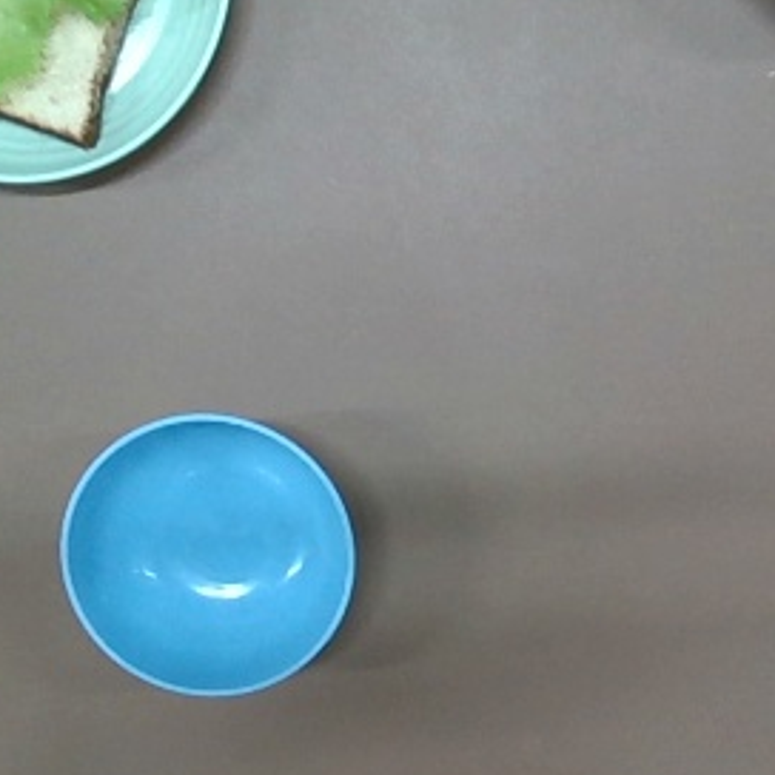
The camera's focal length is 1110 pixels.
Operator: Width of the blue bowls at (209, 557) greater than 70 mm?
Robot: yes
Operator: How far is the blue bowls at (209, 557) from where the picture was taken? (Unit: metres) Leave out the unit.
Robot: 0.550
